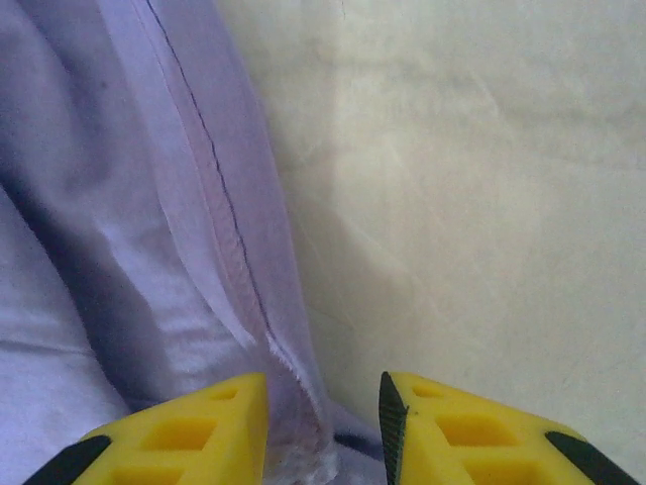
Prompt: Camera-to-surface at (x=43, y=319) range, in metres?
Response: 0.106 m or so.

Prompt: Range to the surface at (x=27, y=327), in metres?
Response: 0.106 m from the camera.

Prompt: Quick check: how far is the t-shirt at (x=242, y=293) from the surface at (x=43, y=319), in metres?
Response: Straight line: 0.055 m.

